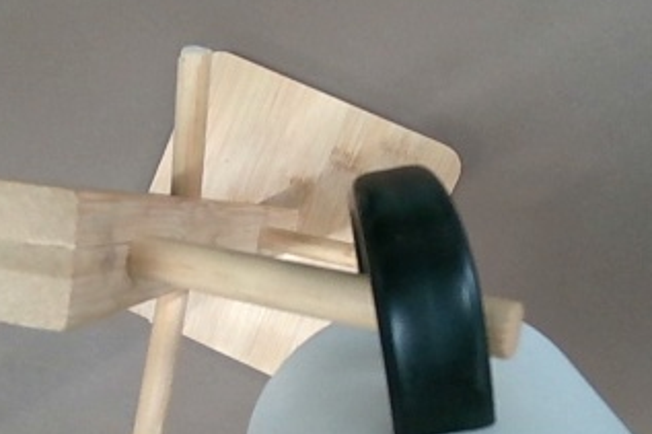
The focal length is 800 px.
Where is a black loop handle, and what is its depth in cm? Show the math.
Position in the image: (410, 237)
Edges: (397, 169), (452, 431)
Span in the image = √((452 - 397)² + (431 - 169)²) = 268 px
Actual span ≈ 4.5 cm
Distance = focal length · actual span / span in the image = 800 · 4.5 / 268 = 13.4 cm
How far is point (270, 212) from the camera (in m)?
0.353
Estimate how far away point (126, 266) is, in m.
0.165
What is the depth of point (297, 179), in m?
0.451
